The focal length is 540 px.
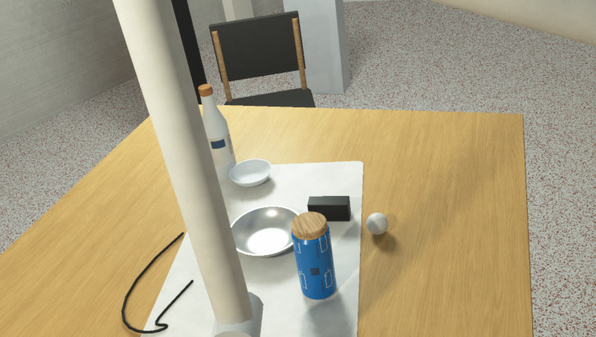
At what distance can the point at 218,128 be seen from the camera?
3.967 ft

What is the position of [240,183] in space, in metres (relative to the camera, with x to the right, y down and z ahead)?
(-0.130, 0.034, 1.212)

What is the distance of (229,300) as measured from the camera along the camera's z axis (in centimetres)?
62.6

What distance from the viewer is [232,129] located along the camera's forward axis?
149.4 centimetres

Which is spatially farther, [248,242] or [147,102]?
[248,242]

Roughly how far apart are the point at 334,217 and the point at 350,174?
17.1 cm

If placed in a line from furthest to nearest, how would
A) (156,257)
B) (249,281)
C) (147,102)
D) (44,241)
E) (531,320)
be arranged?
(44,241)
(156,257)
(249,281)
(531,320)
(147,102)

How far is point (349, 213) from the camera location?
109.2 cm

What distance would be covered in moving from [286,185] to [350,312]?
40.5cm

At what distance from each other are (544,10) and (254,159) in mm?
920

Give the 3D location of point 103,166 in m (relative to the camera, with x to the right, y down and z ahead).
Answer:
(-0.514, -0.005, 1.416)

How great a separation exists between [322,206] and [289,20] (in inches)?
63.59

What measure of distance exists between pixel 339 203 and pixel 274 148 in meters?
0.356

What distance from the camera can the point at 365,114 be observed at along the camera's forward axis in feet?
4.812

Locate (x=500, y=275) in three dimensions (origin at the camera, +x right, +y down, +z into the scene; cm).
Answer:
(34.8, 18.5, 92.2)

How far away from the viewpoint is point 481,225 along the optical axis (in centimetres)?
103.4

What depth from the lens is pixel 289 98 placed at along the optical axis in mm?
2618

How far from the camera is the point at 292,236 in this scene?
871 millimetres

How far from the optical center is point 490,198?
109.8 centimetres

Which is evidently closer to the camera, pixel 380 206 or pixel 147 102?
pixel 147 102

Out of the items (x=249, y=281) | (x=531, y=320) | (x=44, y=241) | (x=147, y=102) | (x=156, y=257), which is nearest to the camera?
(x=147, y=102)

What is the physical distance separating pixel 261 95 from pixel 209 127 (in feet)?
4.939

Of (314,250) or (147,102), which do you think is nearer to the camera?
(147,102)
